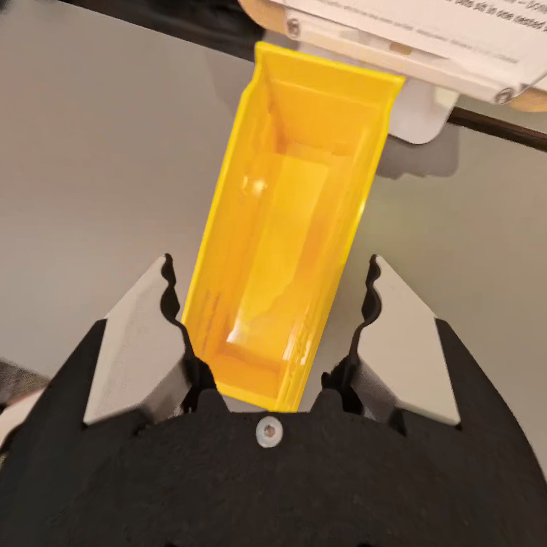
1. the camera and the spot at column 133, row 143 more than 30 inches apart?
No
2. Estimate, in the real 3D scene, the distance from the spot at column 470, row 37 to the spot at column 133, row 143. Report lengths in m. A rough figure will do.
0.41 metres
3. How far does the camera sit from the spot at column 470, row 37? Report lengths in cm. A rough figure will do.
18 centimetres
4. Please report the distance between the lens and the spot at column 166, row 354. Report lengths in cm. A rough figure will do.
7 centimetres
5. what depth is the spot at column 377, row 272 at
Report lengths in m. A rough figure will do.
0.11 metres
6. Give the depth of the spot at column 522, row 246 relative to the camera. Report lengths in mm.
322 millimetres
